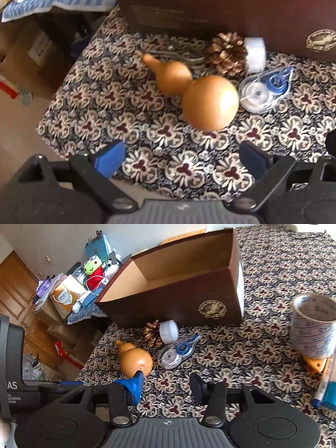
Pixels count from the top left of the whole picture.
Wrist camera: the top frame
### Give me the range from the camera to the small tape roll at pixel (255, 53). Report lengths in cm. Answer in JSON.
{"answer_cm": 22}

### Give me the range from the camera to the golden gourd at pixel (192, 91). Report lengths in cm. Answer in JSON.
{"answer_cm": 19}

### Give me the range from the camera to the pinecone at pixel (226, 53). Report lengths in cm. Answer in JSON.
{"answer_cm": 23}

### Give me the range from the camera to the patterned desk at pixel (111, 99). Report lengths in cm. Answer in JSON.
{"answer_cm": 25}

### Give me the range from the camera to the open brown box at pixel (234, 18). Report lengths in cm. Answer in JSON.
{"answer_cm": 22}

